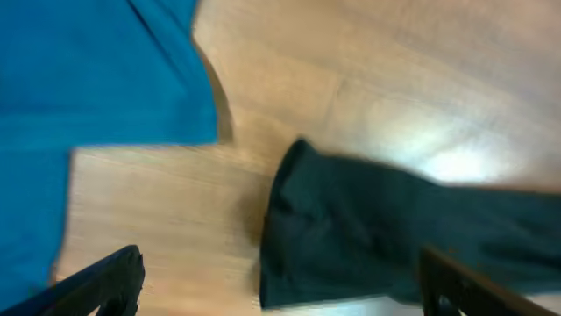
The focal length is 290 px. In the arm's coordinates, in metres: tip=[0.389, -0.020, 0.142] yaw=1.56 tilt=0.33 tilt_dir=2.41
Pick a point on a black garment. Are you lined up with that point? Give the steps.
Black garment: pixel (355, 215)
Where the gripper would land: (240, 160)
Gap right in the image ≈ 0.111 m
Gap up in the image ≈ -0.060 m
Image right, in the arm's axes = (cos(yaw), sin(yaw)) = (cos(1.56), sin(1.56)) = (0.011, 1.000)
Image up, in the arm's axes = (-sin(yaw), cos(yaw)) = (-1.000, 0.011)
Move = gap right × image right + gap up × image up = 0.111 × (0.011, 1.000) + (-0.060) × (-1.000, 0.011) = (0.061, 0.110) m
Goal = tip + move = (0.389, -0.020) + (0.061, 0.110) = (0.450, 0.090) m
Distance to move = √(0.061² + 0.110²) = 0.126 m
Lined up (within 0.02 m)? 0.126 ≥ 0.02, so no
